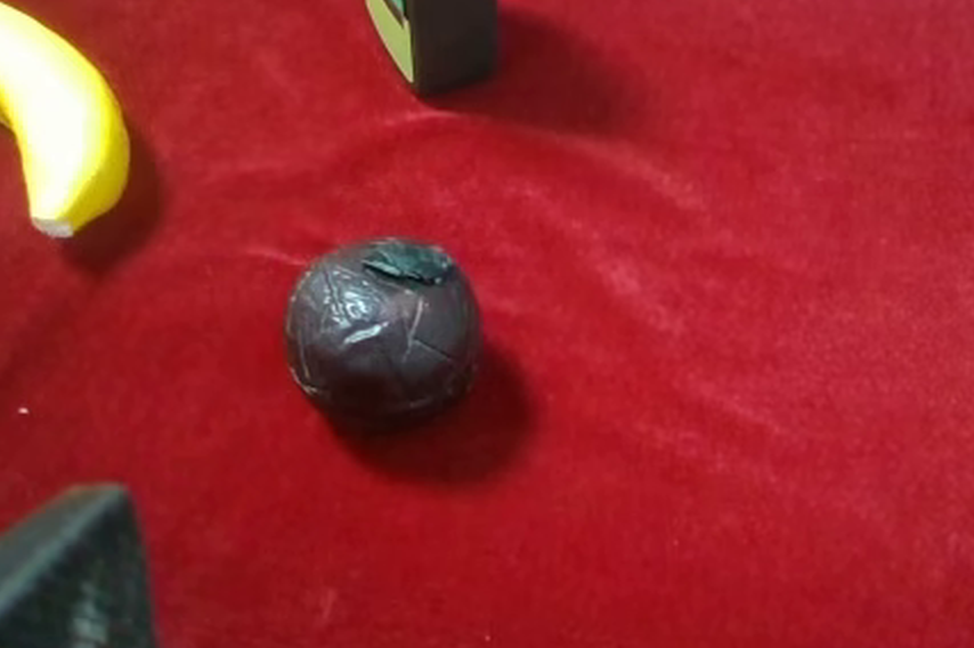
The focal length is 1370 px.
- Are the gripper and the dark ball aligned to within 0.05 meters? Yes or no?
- No.
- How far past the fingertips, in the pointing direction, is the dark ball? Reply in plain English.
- The dark ball: 0.25 meters.
